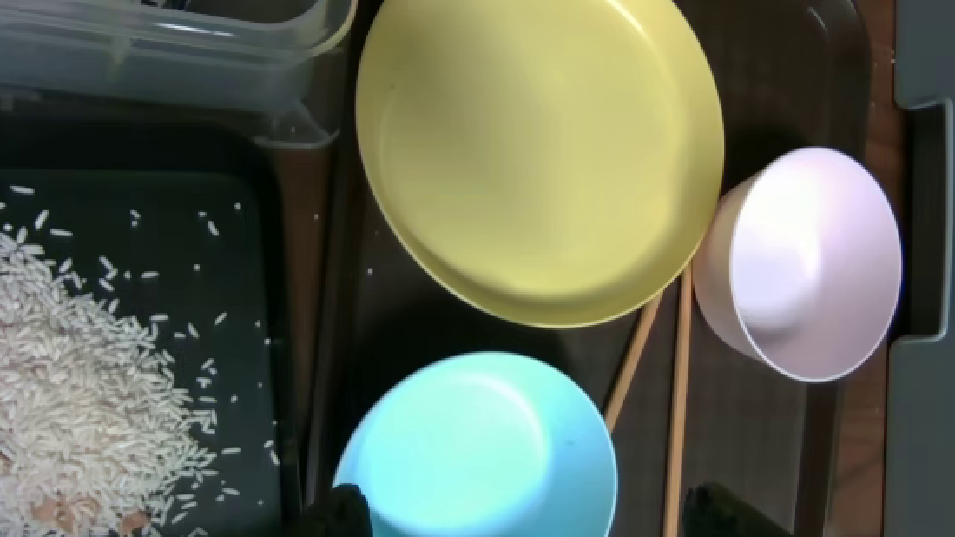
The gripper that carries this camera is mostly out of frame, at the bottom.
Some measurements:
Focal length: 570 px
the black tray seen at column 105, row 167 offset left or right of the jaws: Left: 6 inches.
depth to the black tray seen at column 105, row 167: 8 inches.
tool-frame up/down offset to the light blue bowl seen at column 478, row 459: Down: 4 inches.
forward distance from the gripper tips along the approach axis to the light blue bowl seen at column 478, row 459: 6 inches.
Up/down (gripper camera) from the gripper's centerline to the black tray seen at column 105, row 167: Up.
